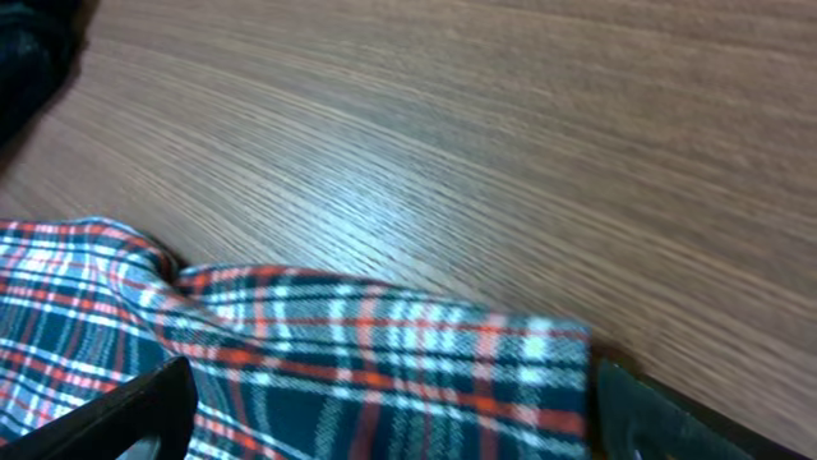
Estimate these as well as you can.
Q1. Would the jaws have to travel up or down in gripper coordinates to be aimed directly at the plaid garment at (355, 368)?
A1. Down

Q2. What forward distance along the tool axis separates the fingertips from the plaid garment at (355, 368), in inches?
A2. Approx. 1.2 in

